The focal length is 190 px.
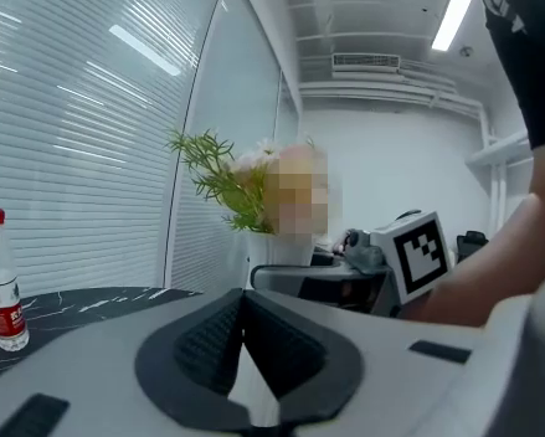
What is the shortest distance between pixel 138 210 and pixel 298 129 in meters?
2.614

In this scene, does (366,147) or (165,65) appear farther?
(366,147)

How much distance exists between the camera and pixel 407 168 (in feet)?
7.655

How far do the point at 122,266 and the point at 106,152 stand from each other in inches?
14.46

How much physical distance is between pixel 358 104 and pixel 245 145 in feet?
7.624

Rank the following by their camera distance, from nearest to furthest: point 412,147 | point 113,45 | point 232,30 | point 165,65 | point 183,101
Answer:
point 113,45, point 165,65, point 183,101, point 232,30, point 412,147

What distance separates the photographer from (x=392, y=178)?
7.851 ft

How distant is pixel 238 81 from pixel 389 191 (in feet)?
7.774

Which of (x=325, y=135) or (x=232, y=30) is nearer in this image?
(x=232, y=30)

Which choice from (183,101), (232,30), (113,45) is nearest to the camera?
(113,45)

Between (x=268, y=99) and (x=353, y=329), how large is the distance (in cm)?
166.0

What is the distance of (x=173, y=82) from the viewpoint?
0.514 m

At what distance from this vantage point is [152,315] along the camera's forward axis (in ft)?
0.224

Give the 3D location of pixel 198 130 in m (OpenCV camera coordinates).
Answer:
(-0.313, -0.376, 0.706)

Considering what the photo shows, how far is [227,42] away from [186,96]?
1.654ft

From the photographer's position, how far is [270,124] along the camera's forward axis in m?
1.492

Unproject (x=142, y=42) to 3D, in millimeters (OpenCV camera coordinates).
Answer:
(-384, -543, 342)

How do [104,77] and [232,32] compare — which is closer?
[104,77]

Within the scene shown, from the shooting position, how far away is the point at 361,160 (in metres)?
2.484

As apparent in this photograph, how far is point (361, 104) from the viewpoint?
2438mm

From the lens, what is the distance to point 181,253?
30.03 inches

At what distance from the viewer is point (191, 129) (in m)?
0.669

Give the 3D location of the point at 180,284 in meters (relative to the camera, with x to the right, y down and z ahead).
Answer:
(-0.415, 0.318, 0.787)
